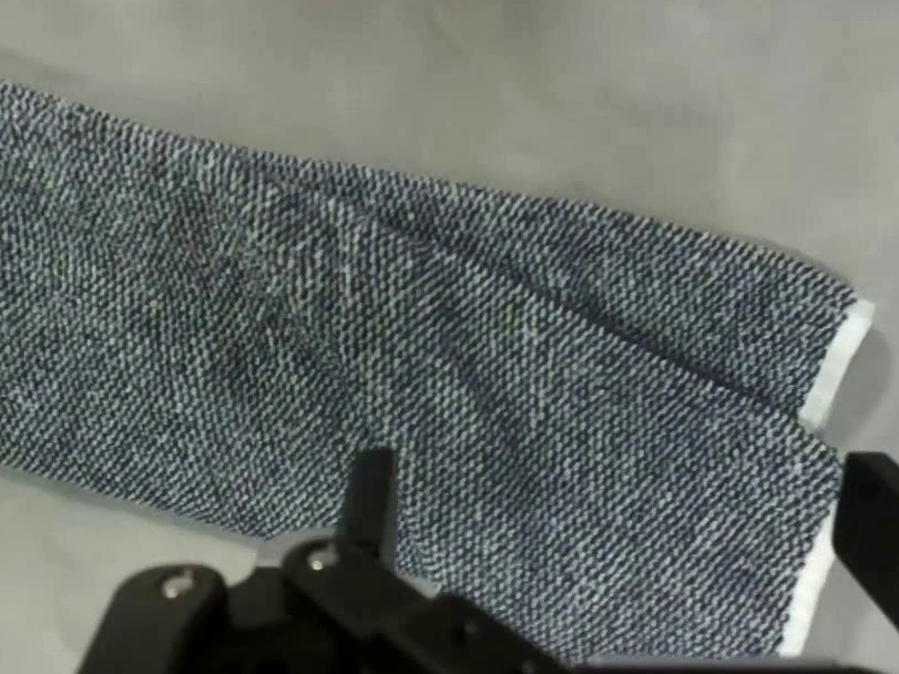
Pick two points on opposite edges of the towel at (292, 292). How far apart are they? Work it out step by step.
Actual size ≈ 13.7 cm
Opposite edges: (236, 531), (324, 162)
Apparent size = √((324 - 236)² + (531 - 162)²) = 379 px
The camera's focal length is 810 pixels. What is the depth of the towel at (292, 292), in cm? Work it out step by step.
Depth = focal length × actual size / apparent size = 810 × 13.7 / 379 = 29.3 cm
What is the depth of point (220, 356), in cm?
28.0
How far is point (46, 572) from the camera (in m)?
0.336
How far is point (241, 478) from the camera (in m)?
0.289
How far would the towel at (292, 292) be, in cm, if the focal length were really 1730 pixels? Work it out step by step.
Depth = focal length × actual size / apparent size = 1730 × 13.7 / 379 = 62.5 cm
